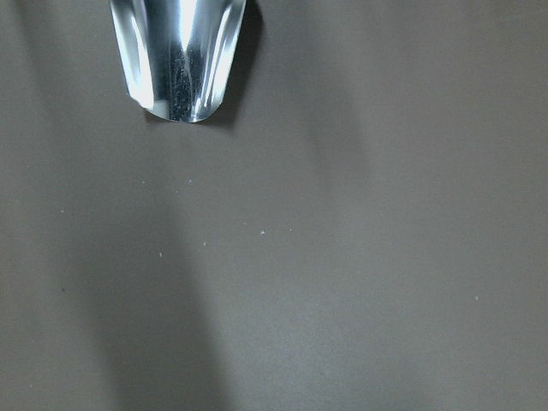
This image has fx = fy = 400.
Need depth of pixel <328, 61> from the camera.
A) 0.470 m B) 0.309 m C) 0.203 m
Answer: B
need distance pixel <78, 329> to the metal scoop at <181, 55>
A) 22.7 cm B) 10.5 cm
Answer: A
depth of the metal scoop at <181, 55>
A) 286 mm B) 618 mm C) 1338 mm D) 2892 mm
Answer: A
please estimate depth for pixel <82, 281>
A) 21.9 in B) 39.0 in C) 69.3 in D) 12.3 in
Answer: D
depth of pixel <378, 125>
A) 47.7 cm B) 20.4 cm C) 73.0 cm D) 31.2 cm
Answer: D
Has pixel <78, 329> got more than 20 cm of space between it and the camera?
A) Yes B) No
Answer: A
